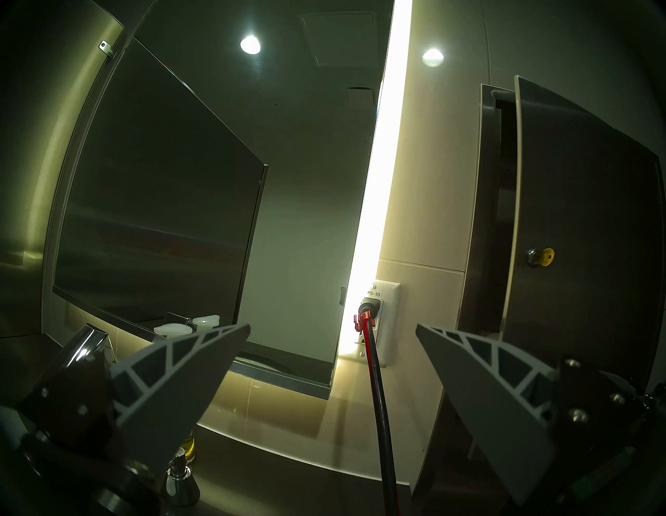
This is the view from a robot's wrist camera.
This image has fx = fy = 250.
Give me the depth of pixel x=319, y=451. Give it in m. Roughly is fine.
0.36 meters or so.
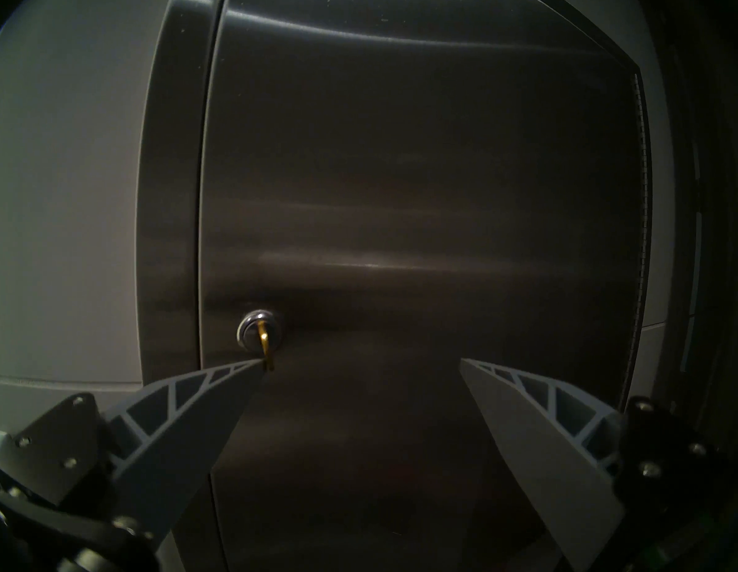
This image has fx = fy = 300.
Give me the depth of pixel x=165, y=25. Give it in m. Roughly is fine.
0.10 meters or so.
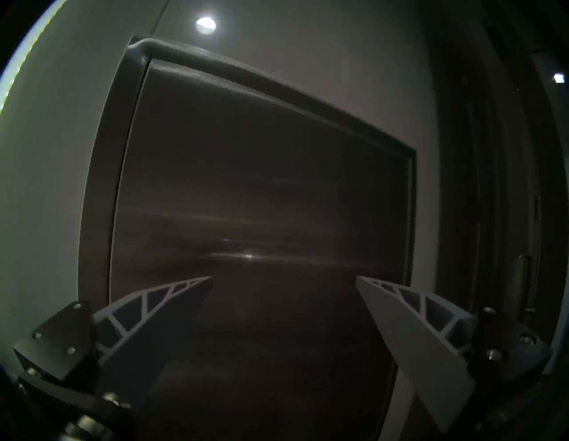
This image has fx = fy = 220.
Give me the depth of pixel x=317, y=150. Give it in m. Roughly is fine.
0.25 meters or so.
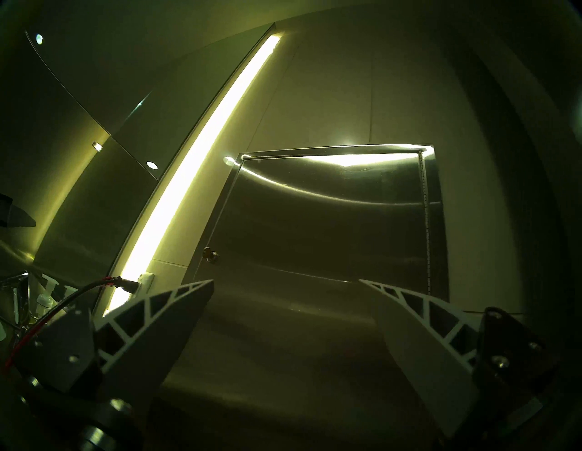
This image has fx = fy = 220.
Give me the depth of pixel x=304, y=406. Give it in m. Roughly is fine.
0.25 meters or so.
